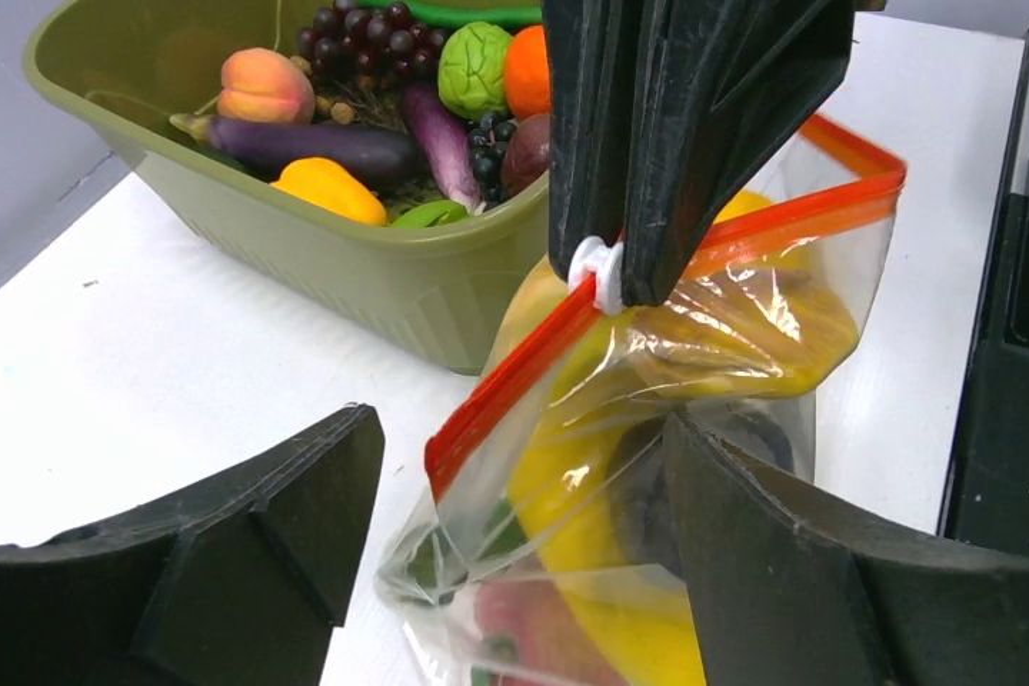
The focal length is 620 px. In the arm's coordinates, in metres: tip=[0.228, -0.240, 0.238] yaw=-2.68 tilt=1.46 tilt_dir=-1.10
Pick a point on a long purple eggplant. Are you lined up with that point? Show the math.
Long purple eggplant: at (376, 153)
Going straight down, the gripper lands at: (519, 418)
Gap right in the image ≈ -0.132 m
Gap up in the image ≈ 0.300 m
Image right, in the arm's axes = (cos(yaw), sin(yaw)) = (cos(-2.68), sin(-2.68)) = (-0.895, -0.445)
Image up, in the arm's axes = (-sin(yaw), cos(yaw)) = (0.445, -0.895)
Move = gap right × image right + gap up × image up = -0.132 × (-0.895, -0.445) + 0.300 × (0.445, -0.895) = (0.252, -0.210) m
Target = tip + move = (0.228, -0.240) + (0.252, -0.210) = (0.480, -0.450) m
Length of the move = √(0.252² + (-0.210)²) = 0.328 m
Lined up (within 0.02 m)? 0.328 ≥ 0.02, so no
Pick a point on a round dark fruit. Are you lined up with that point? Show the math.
Round dark fruit: at (402, 42)
Going straight down, the gripper lands at: (519, 418)
Gap right in the image ≈ -0.118 m
Gap up in the image ≈ 0.396 m
Image right, in the arm's axes = (cos(yaw), sin(yaw)) = (cos(-2.68), sin(-2.68)) = (-0.895, -0.445)
Image up, in the arm's axes = (-sin(yaw), cos(yaw)) = (0.445, -0.895)
Move = gap right × image right + gap up × image up = -0.118 × (-0.895, -0.445) + 0.396 × (0.445, -0.895) = (0.282, -0.302) m
Target = tip + move = (0.228, -0.240) + (0.282, -0.302) = (0.510, -0.542) m
Length of the move = √(0.282² + (-0.302)²) = 0.413 m
Lined up (within 0.02 m)? 0.413 ≥ 0.02, so no
